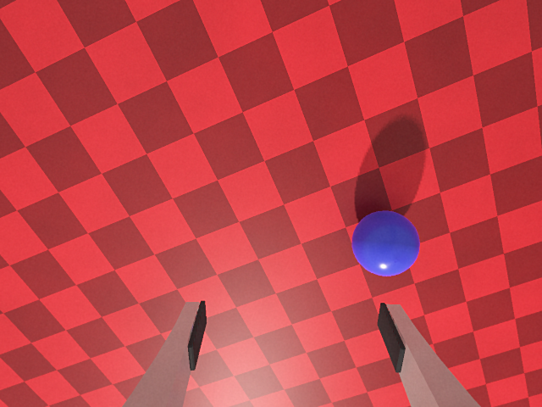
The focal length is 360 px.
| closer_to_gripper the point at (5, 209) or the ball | The ball. |
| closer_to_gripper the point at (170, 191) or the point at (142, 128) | The point at (170, 191). |
